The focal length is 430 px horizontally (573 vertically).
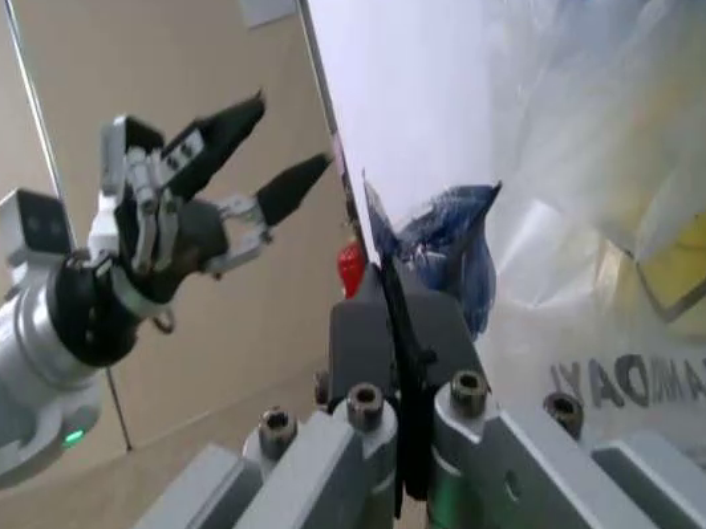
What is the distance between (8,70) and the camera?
6.561 feet

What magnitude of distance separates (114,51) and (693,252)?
2.372 m

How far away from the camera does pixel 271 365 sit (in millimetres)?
2284

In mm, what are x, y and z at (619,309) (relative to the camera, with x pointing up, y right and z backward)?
(-21, 164, -268)

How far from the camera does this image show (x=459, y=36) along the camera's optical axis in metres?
0.538

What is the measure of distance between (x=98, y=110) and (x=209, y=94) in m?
0.523

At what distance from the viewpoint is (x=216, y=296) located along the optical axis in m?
2.206

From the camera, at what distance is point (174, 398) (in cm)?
215.5

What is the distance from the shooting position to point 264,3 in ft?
7.312

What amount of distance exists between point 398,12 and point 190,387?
1932mm

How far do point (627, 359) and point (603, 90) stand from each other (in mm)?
131

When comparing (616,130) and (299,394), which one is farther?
(299,394)

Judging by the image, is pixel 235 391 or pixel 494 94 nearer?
pixel 494 94

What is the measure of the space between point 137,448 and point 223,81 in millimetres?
1464

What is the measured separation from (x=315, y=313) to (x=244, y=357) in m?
0.413

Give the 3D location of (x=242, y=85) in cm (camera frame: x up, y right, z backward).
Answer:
(69.3, -57.3, -221.7)

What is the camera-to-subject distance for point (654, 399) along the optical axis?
0.255 meters

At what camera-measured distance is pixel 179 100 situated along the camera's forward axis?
6.987 ft

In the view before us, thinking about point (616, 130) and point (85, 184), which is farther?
point (85, 184)

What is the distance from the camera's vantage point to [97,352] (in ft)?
0.950

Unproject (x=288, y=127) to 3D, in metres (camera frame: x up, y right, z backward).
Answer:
(0.543, -0.343, -2.285)

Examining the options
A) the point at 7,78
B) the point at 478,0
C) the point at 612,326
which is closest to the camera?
the point at 612,326

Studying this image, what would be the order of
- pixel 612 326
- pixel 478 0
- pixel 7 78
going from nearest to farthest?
1. pixel 612 326
2. pixel 478 0
3. pixel 7 78
